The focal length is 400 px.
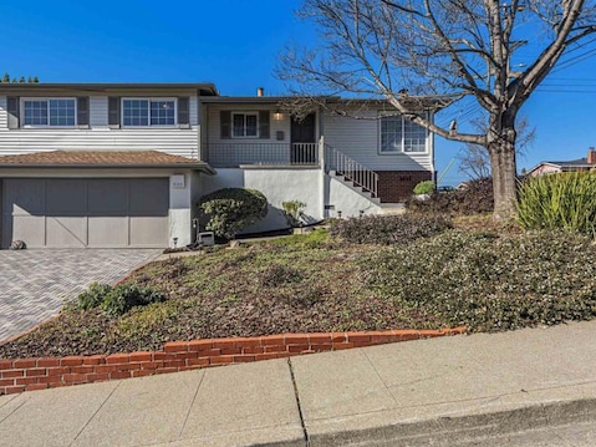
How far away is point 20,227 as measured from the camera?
38.4 ft

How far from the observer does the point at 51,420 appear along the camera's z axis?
288 centimetres

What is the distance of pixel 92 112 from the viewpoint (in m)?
13.6

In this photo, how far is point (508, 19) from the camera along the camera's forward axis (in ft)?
31.5

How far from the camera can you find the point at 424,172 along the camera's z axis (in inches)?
620

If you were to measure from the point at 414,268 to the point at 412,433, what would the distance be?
2.65 meters

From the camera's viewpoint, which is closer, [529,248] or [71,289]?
[529,248]

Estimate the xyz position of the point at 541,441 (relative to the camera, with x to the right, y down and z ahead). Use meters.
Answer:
(1.47, 1.32, 2.57)

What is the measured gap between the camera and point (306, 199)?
1403cm

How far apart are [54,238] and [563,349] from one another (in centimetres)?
1268

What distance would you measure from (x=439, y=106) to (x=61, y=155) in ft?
37.8

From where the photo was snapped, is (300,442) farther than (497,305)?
No

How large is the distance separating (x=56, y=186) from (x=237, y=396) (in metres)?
11.3

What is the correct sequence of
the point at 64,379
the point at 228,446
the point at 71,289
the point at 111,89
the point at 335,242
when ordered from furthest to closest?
the point at 111,89 > the point at 335,242 > the point at 71,289 > the point at 64,379 > the point at 228,446

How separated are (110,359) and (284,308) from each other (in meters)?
1.79

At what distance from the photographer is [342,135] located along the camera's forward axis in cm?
1583

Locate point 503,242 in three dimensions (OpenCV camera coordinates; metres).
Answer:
(2.67, 0.24, 5.50)

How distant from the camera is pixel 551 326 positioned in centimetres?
402

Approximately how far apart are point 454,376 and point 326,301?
1663mm

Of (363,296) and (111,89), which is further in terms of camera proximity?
(111,89)

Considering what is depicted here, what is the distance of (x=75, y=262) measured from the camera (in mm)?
9788

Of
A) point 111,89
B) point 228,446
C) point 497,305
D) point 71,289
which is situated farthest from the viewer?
point 111,89

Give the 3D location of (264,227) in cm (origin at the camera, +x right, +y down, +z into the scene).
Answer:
(-119, 12, 1391)
